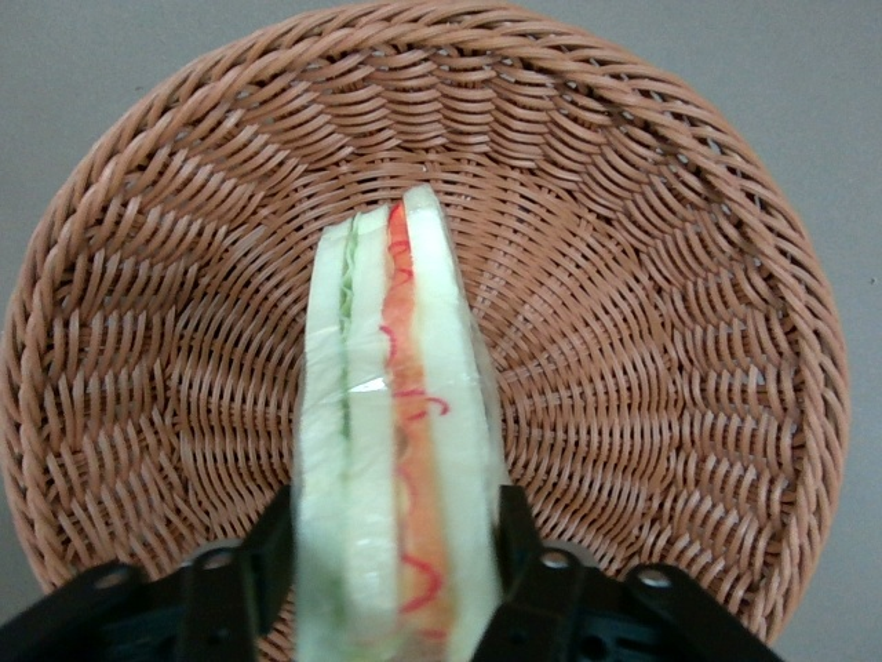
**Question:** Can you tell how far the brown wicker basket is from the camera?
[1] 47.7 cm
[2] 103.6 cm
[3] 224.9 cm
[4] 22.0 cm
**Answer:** [4]

